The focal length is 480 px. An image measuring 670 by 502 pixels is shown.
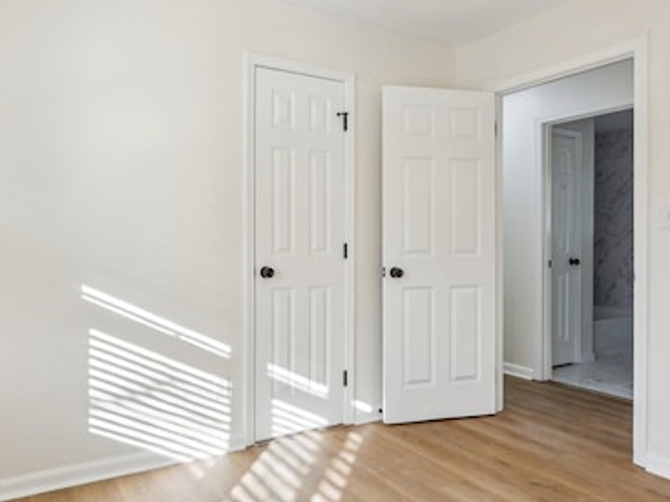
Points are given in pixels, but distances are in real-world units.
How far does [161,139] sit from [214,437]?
1611 mm

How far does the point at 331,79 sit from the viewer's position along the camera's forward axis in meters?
2.99

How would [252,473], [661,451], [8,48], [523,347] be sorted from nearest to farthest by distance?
[8,48]
[252,473]
[661,451]
[523,347]

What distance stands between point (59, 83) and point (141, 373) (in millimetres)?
1457

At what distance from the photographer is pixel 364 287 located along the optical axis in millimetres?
3137

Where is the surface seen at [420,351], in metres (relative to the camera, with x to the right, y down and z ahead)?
(0.50, 0.64, 3.21)

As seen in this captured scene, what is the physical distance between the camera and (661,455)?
274cm

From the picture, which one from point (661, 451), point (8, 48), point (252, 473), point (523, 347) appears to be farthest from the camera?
point (523, 347)

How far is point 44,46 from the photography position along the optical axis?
199 cm

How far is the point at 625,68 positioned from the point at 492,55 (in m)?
1.27

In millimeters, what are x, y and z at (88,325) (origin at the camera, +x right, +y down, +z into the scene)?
(-1190, 361, 2100)

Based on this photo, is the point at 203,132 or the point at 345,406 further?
the point at 345,406

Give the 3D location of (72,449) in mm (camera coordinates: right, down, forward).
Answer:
(-1253, 950, 2051)

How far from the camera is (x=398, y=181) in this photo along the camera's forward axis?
10.3 ft

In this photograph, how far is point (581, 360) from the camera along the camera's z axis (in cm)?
506

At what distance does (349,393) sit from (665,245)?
5.92 ft

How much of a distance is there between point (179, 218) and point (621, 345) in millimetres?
5437

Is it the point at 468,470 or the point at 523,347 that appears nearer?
the point at 468,470

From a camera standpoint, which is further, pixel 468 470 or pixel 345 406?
pixel 345 406

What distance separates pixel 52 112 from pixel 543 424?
3.37 m

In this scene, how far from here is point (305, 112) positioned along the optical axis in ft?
9.40

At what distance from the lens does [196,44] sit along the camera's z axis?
2463mm

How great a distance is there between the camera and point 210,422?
249 centimetres
